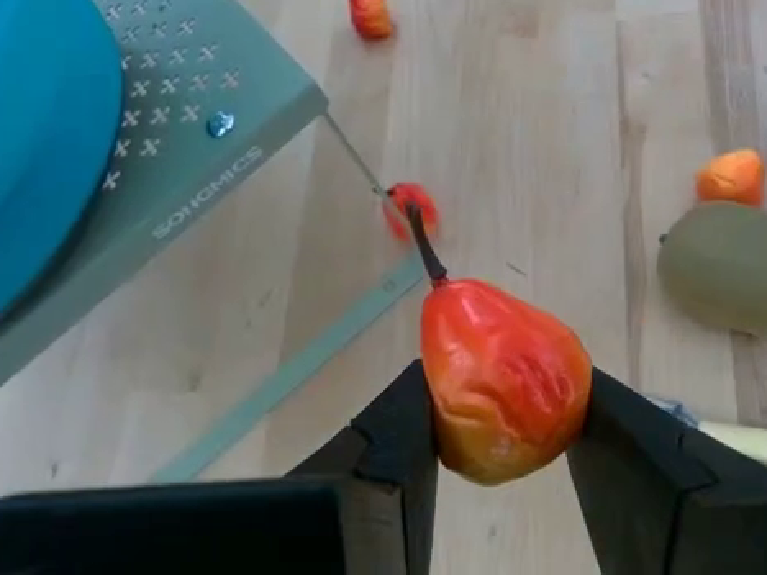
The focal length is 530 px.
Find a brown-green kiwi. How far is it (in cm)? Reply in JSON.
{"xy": [746, 269], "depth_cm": 21.4}
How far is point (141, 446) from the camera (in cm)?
29.8
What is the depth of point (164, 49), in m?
0.171
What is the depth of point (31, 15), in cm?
12.0
